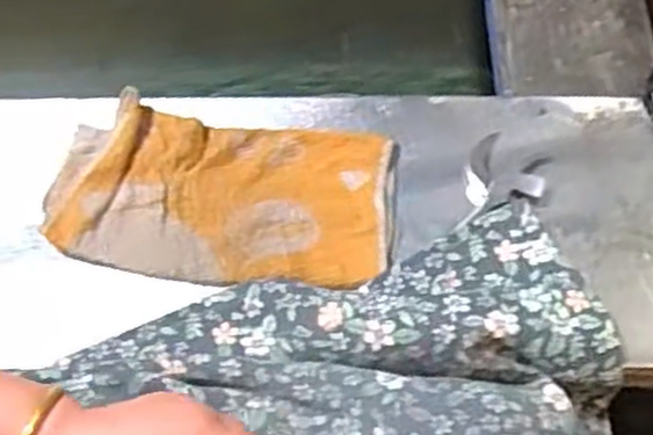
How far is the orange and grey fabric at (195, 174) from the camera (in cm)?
66.3
